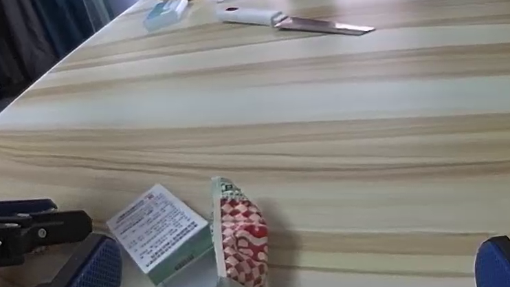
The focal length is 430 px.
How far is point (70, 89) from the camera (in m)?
0.45
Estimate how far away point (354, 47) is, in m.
0.35
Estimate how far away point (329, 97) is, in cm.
29.7
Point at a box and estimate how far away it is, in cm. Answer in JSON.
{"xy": [159, 232], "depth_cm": 19.6}
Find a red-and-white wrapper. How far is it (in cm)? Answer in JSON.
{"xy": [245, 243], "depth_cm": 17.1}
